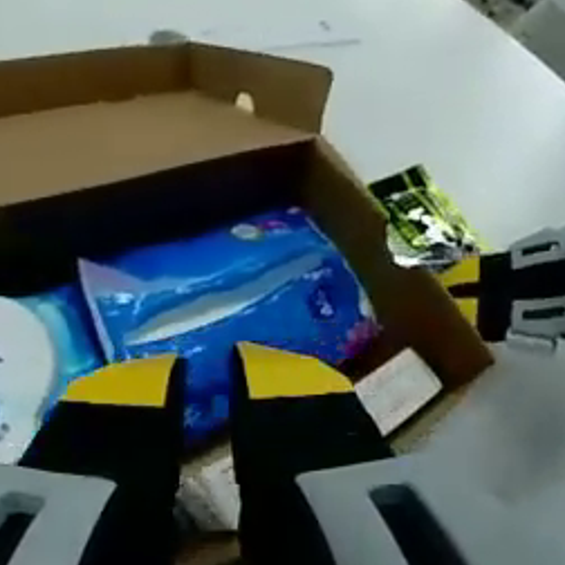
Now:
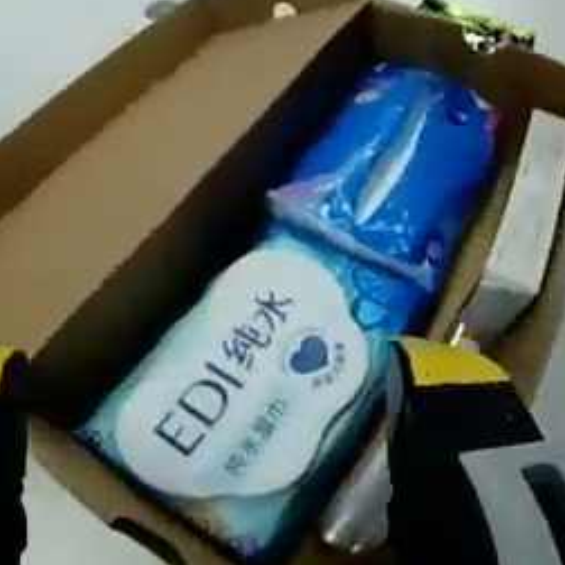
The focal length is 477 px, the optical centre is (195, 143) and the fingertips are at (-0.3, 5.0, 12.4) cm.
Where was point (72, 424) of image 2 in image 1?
out of view
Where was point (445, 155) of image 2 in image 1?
[272, 335]
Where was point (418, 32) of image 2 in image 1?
[345, 199]
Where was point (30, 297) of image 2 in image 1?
out of view
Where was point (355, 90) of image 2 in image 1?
[245, 218]
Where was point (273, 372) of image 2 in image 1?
out of view
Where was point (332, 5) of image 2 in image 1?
[282, 123]
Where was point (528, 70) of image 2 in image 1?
[427, 307]
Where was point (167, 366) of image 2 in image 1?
out of view
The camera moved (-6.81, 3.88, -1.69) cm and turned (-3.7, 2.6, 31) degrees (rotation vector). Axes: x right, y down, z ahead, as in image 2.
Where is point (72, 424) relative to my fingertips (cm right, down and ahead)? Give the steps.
Match in image 1: out of view, so can't triangulate
Estimated depth ≈ 17.1 cm
Right of the camera ≈ -5.2 cm
Down from the camera ≈ 11.9 cm
Offset = (right, down, depth) - fingertips = (-5.2, 11.9, 17.1) - (-0.3, 5.0, 12.4) = (-4.9, 6.9, 4.7) cm
Is that point where the fingertips would close? no
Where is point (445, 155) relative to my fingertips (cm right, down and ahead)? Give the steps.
Match in image 1: (272, 335)
Lens distortion: too large to triangulate
Estimated depth ≈ 22.3 cm
Right of the camera ≈ 13.0 cm
Down from the camera ≈ 0.6 cm
Offset = (right, down, depth) - fingertips = (13.0, 0.6, 22.3) - (-0.3, 5.0, 12.4) = (13.3, -4.4, 9.9) cm
Is that point where the fingertips would close? no
